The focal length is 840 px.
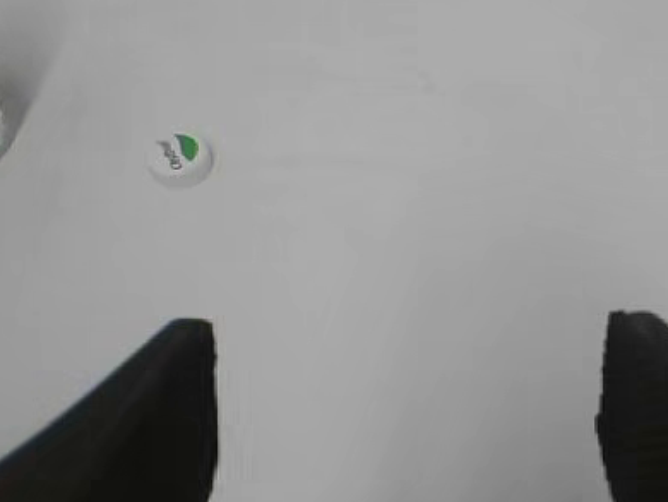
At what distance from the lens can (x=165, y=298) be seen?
389 mm

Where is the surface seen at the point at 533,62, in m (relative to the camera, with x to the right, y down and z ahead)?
(0.110, -0.104, 0.451)

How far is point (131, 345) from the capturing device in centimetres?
37.7

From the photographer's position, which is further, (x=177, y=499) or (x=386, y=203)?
(x=386, y=203)

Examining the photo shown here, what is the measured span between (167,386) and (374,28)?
0.402 m

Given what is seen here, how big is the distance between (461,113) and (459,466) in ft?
0.614

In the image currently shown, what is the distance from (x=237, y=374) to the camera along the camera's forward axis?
14.37 inches

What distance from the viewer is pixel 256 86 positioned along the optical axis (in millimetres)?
455

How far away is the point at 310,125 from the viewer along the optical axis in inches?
17.24

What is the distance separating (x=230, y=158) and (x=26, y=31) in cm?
15.3

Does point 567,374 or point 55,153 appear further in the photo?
point 55,153

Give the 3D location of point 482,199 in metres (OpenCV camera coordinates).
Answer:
(0.072, -0.025, 0.404)

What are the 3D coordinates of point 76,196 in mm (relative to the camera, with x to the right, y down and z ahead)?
(-124, -27, 424)

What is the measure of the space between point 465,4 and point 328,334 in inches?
8.89

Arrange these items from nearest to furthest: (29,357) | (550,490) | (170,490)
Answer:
(170,490) → (550,490) → (29,357)

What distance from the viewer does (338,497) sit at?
0.333m

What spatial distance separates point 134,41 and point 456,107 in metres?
0.184

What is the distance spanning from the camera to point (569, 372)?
1.153 feet

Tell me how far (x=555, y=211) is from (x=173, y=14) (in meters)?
0.248

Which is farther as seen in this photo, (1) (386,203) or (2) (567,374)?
(1) (386,203)

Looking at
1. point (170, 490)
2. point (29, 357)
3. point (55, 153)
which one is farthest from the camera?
point (55, 153)

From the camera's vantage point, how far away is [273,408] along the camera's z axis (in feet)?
1.166

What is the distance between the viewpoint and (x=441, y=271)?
0.384 meters
